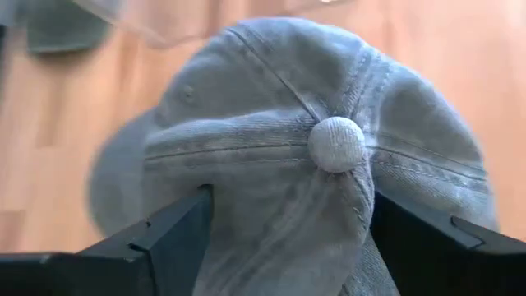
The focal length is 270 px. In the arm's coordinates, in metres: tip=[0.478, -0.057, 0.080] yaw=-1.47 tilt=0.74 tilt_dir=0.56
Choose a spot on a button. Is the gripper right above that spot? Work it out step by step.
Button: at (336, 144)
Going straight down, the gripper lands at: (293, 193)
Offset right in the picture ≈ 0.021 m
Offset up in the picture ≈ 0.011 m
Picture right, in the arm's axes = (cos(yaw), sin(yaw)) = (cos(-1.47), sin(-1.47)) = (0.101, -0.995)
Picture up, in the arm's axes = (-sin(yaw), cos(yaw)) = (0.995, 0.101)
Move = offset right × picture right + offset up × picture up = 0.021 × (0.101, -0.995) + 0.011 × (0.995, 0.101) = (0.013, -0.020) m
New position = tip + move = (0.478, -0.057) + (0.013, -0.020) = (0.491, -0.077) m
Length of the move = √(0.013² + (-0.020)²) = 0.024 m
Lined up (within 0.02 m)? 0.024 ≥ 0.02, so no
